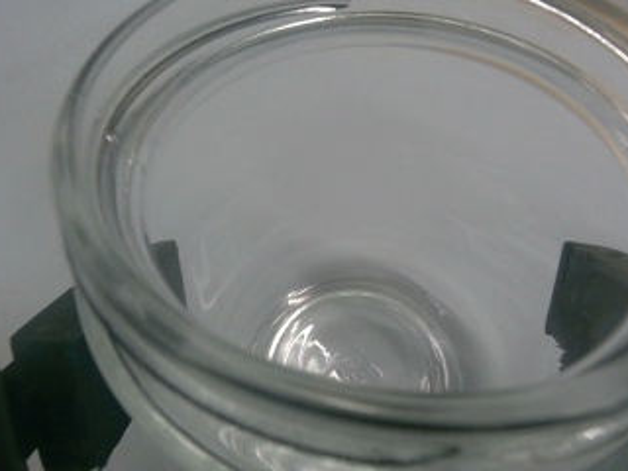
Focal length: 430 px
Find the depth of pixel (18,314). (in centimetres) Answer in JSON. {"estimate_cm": 14.8}
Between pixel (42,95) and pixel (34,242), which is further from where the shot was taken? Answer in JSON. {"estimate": "pixel (42,95)"}
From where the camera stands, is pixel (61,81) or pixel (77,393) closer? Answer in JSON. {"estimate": "pixel (77,393)"}
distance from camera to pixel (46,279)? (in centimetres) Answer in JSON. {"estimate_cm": 15.6}
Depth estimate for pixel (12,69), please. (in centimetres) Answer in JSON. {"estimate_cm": 23.4}
